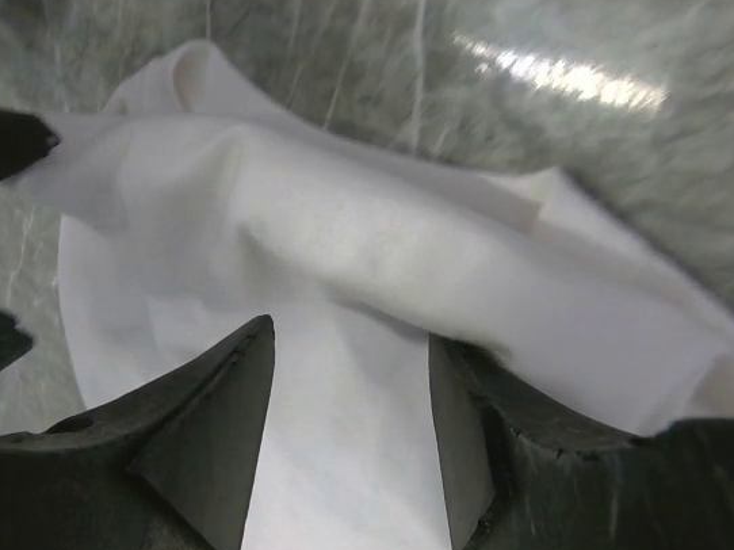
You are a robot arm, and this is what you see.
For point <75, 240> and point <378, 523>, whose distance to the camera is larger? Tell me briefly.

Point <75, 240> sits farther back.

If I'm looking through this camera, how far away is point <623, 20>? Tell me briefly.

Somewhere near 4.7 inches.

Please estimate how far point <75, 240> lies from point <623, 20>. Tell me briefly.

9.2 inches

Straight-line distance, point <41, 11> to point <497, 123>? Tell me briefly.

10.6 inches

